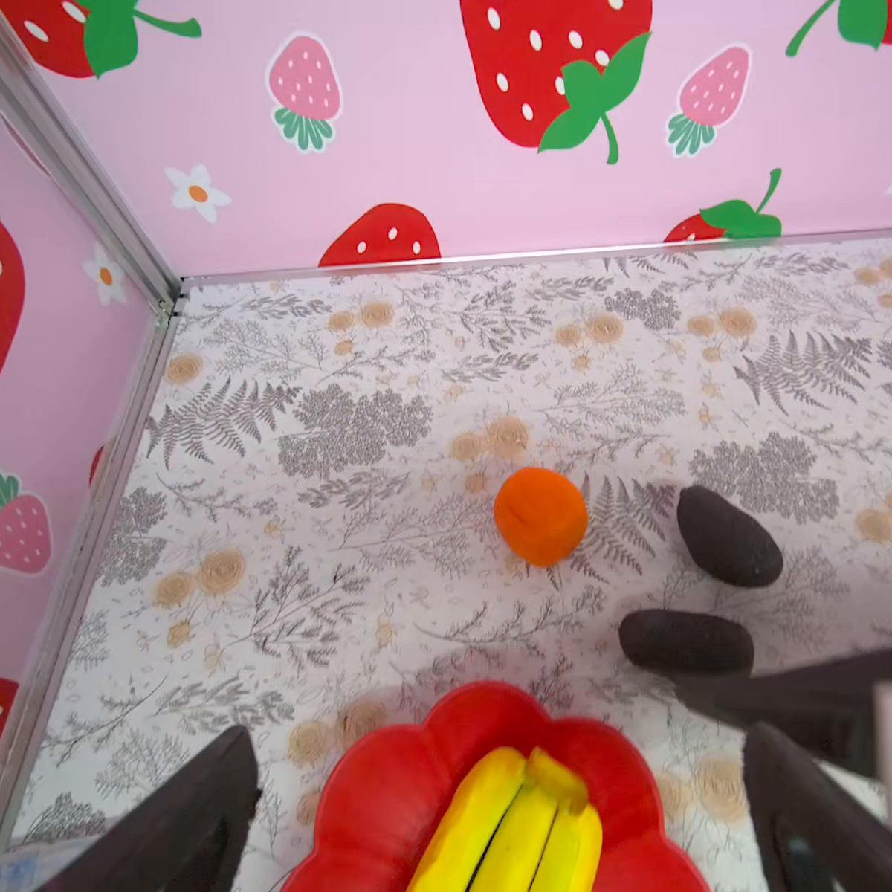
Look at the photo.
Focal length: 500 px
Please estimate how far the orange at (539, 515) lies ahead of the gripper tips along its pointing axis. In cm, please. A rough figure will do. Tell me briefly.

About 26 centimetres along the axis.

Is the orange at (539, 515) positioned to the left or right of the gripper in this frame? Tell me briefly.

My answer: right.

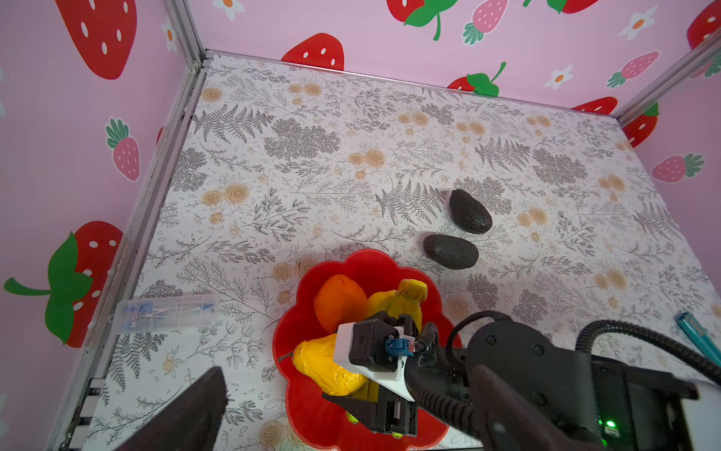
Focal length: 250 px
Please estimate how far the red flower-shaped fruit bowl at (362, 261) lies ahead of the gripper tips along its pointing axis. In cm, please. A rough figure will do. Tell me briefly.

About 27 centimetres along the axis.

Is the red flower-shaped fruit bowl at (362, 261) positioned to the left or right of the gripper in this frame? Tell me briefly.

My answer: right.

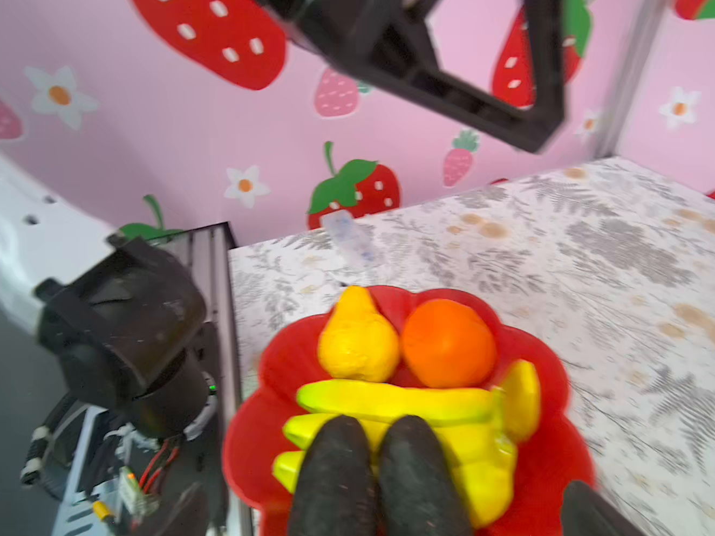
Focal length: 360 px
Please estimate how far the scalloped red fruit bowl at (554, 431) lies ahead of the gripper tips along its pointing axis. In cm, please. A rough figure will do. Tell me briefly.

About 12 centimetres along the axis.

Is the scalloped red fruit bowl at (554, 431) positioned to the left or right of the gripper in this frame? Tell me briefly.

My answer: right.

